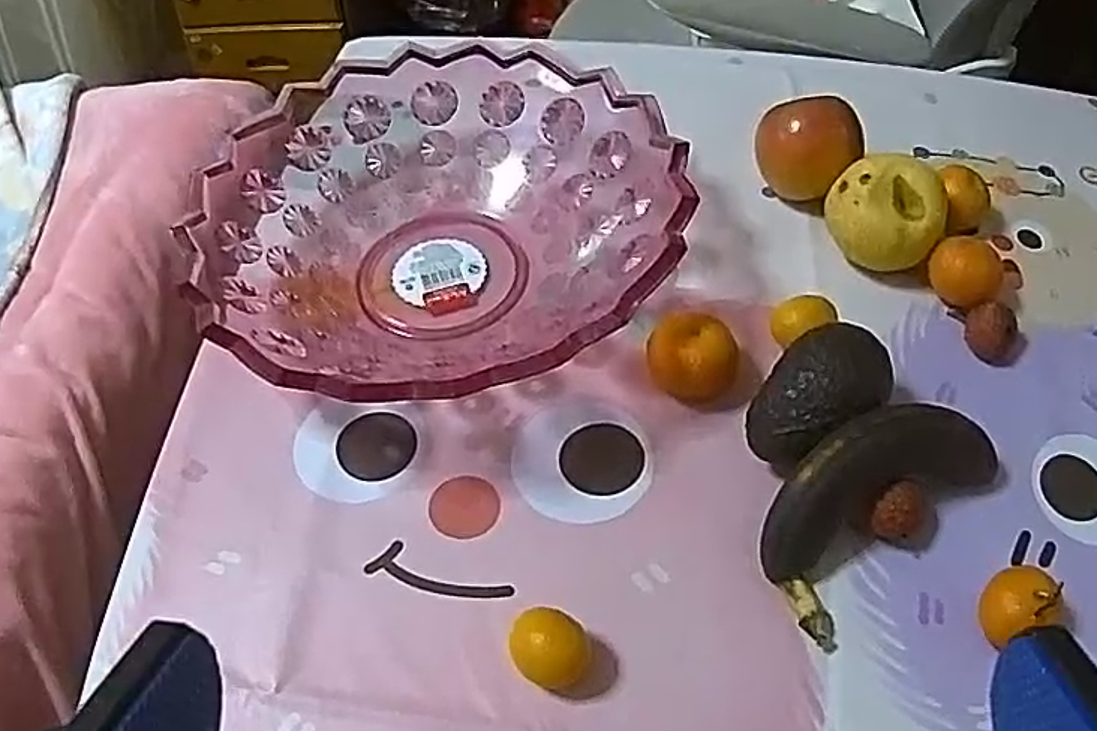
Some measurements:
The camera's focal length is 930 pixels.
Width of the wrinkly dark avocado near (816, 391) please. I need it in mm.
Roughly 45mm.

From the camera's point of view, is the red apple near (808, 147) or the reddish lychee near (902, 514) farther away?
The red apple sits farther back.

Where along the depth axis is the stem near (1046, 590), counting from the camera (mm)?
Around 366mm.

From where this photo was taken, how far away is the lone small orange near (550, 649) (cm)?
It's about 36.6cm away.

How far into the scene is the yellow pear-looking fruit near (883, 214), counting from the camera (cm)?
Roughly 49.0cm from the viewpoint.

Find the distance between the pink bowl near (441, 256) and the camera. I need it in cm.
Roughly 53.0cm.

